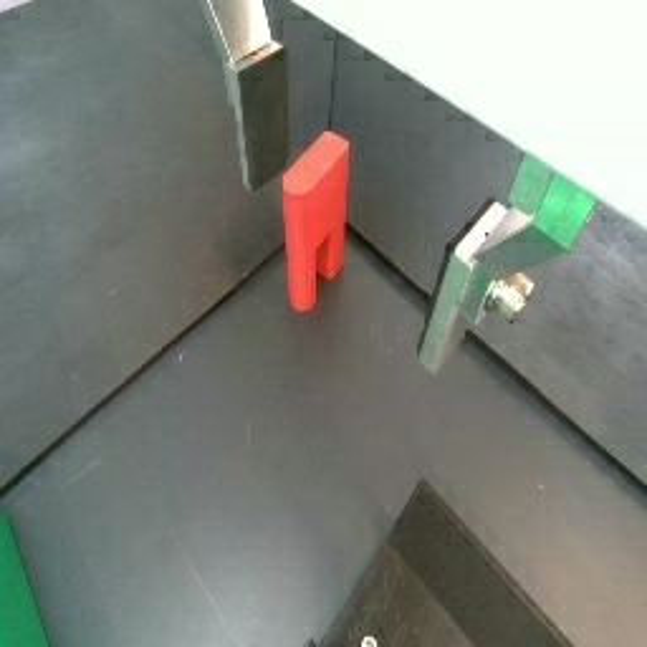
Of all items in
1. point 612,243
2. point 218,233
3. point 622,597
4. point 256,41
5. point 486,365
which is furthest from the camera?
point 218,233

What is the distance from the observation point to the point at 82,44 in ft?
0.960

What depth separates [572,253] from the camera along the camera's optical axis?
29.7cm

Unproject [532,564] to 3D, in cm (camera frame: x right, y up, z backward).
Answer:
(14.3, -11.9, -26.0)

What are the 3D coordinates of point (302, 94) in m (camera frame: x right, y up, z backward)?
(-0.014, 0.171, -0.389)

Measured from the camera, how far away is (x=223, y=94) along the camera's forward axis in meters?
0.349

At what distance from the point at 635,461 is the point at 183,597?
1.039 ft

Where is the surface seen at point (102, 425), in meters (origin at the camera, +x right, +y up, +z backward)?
(-0.168, -0.059, -0.308)

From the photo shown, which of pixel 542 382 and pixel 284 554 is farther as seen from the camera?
pixel 542 382

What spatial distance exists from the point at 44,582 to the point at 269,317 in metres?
0.214

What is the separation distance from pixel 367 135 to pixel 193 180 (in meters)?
0.170

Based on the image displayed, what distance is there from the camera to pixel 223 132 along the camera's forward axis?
0.350 m

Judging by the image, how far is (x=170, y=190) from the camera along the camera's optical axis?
0.329m

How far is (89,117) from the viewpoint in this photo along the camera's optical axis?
297 millimetres

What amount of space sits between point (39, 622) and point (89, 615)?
29 mm

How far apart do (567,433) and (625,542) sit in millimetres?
62

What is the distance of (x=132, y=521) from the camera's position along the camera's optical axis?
0.275 metres

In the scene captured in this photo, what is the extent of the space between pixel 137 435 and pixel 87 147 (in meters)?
0.169

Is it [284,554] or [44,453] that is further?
[44,453]

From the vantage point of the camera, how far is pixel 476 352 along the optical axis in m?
0.336

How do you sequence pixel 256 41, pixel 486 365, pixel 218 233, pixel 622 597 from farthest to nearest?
pixel 218 233, pixel 486 365, pixel 622 597, pixel 256 41

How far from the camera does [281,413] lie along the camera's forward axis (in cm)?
31.3

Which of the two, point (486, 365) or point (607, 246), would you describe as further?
point (486, 365)
